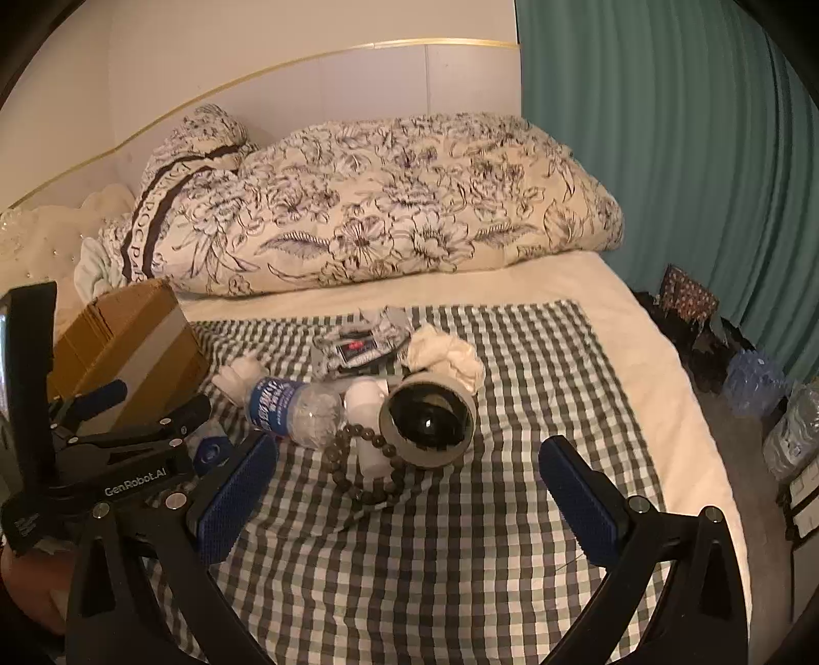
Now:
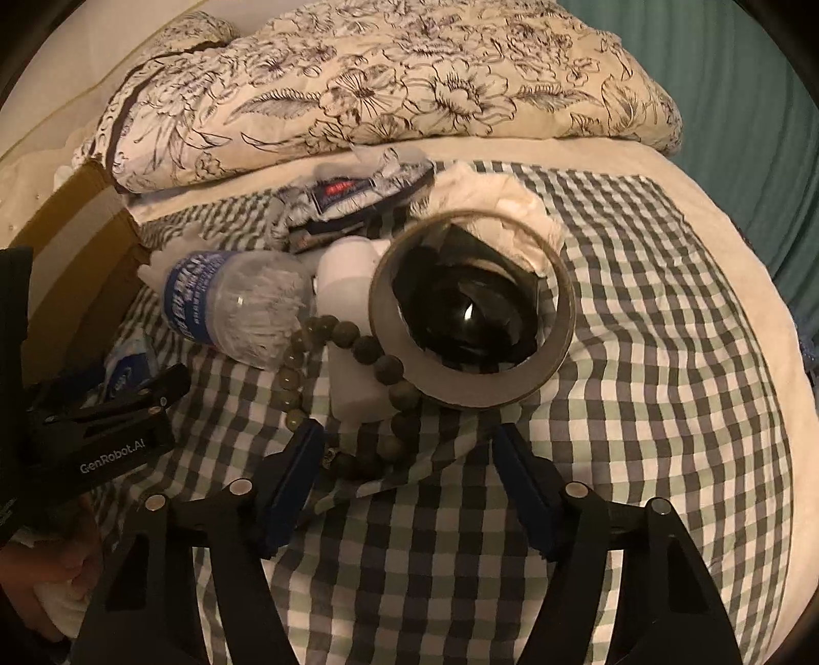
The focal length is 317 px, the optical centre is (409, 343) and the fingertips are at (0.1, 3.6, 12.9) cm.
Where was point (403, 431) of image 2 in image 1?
[396, 479]
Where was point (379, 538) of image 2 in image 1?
[386, 531]
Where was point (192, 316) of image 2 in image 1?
[275, 419]
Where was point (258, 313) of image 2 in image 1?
[314, 419]
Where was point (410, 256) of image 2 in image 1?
[398, 392]
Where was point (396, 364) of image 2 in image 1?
[392, 448]
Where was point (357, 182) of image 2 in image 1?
[366, 343]
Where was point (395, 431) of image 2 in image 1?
[392, 479]
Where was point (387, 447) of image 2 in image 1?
[388, 487]
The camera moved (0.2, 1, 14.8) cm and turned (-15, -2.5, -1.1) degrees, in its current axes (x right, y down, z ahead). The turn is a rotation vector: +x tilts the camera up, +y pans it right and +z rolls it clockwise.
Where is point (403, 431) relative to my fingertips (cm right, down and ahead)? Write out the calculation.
In image 1: (396, 479)
Lens distortion: too large to triangulate
Depth ~ 12.8 cm
Right of the camera ~ -0.2 cm
Down from the camera ~ 3.7 cm
From the fingertips = (right, down, depth) - fingertips = (-0.2, 3.7, 12.8) - (0.1, 3.6, 12.9) = (-0.3, 0.1, -0.1) cm
Is that point where the fingertips would close? yes
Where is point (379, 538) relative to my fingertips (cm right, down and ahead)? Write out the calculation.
In image 1: (386, 531)
Lens distortion: too large to triangulate
Depth ~ 11.0 cm
Right of the camera ~ -1.2 cm
Down from the camera ~ 7.9 cm
From the fingertips = (right, down, depth) - fingertips = (-1.2, 7.9, 11.0) - (0.1, 3.6, 12.9) = (-1.3, 4.3, -1.9) cm
Is that point where the fingertips would close? no
